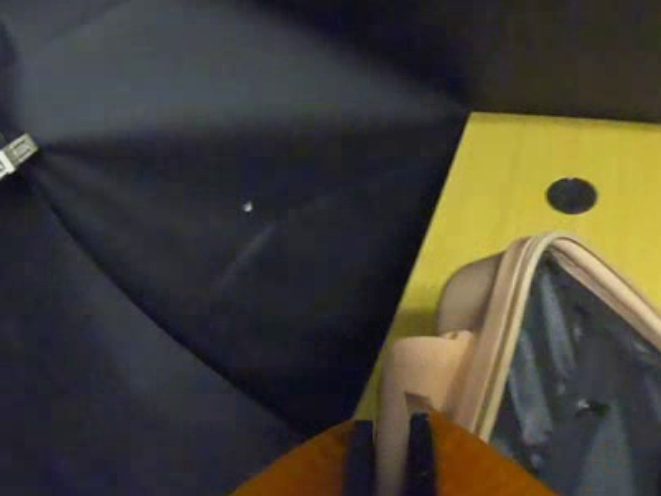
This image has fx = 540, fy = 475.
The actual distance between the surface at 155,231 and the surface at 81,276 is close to 85 millimeters.
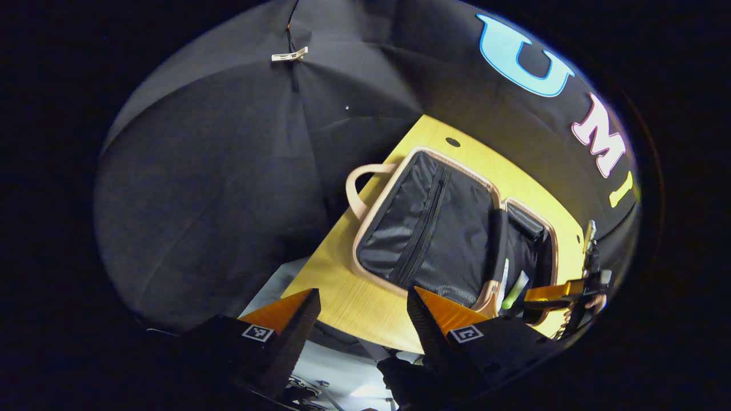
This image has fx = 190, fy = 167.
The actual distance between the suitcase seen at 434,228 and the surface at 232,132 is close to 480 millimeters.
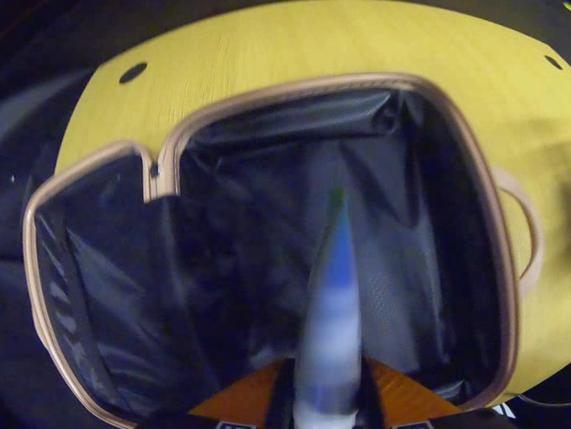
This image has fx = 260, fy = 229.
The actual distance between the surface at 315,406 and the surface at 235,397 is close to 35 millimeters.
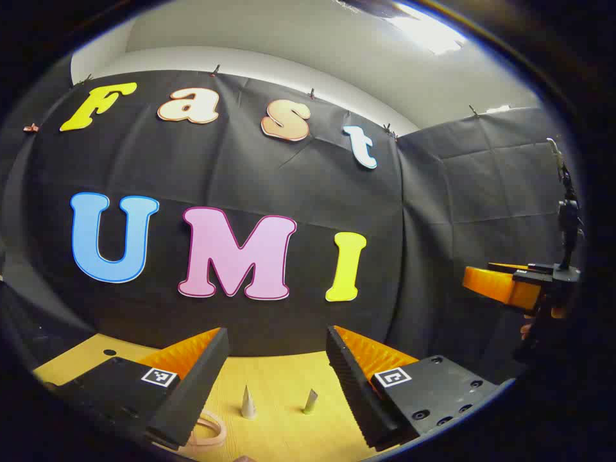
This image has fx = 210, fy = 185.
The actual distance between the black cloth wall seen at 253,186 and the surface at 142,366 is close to 625 millimeters.
